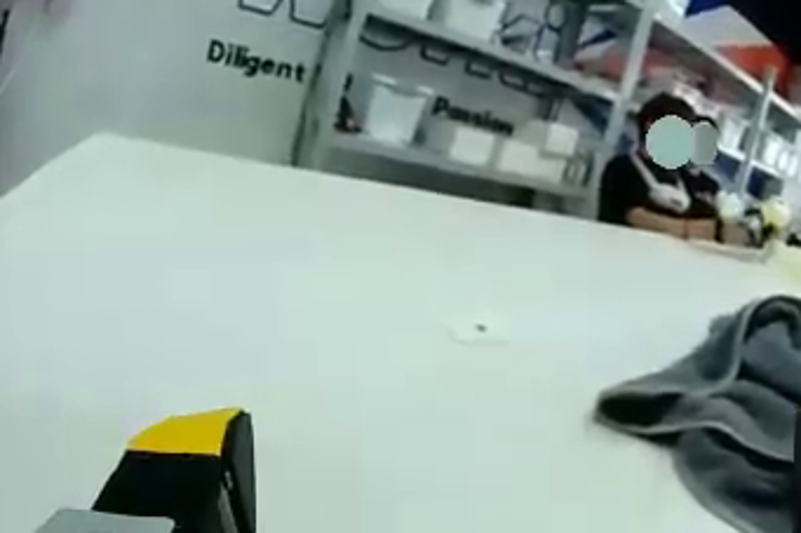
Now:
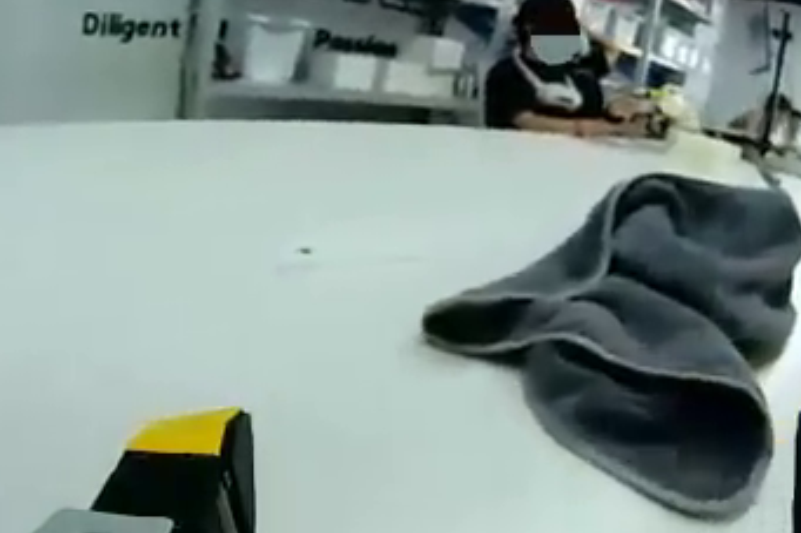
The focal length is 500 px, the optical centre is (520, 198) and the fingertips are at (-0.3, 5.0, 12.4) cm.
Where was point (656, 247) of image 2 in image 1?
[778, 359]
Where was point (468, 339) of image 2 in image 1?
[632, 420]
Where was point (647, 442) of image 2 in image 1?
[768, 509]
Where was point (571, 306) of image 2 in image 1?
[712, 401]
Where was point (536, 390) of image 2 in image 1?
[686, 465]
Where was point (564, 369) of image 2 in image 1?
[711, 450]
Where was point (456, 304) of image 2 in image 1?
[624, 392]
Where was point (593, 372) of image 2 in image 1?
[733, 453]
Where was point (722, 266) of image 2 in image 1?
out of view
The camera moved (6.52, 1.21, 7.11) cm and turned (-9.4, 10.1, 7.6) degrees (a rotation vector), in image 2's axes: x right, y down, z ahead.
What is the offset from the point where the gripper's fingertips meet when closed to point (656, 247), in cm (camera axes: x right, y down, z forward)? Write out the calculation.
Match in image 1: (778, 359)
Lens distortion: too large to triangulate
Depth ≈ 34.0 cm
Right of the camera ≈ 9.5 cm
Down from the camera ≈ 3.5 cm
Offset = (right, down, depth) − fingertips = (9.5, 3.5, 34.0) − (-0.3, 5.0, 12.4) = (9.8, -1.5, 21.6) cm
Would closing now pinch that exact spot? no
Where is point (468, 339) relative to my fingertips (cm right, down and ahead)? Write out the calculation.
Match in image 1: (632, 420)
Lens distortion: too large to triangulate
Depth ≈ 28.6 cm
Right of the camera ≈ -3.1 cm
Down from the camera ≈ 8.3 cm
Offset = (right, down, depth) − fingertips = (-3.1, 8.3, 28.6) − (-0.3, 5.0, 12.4) = (-2.8, 3.3, 16.2) cm
Would closing now pinch that exact spot? no
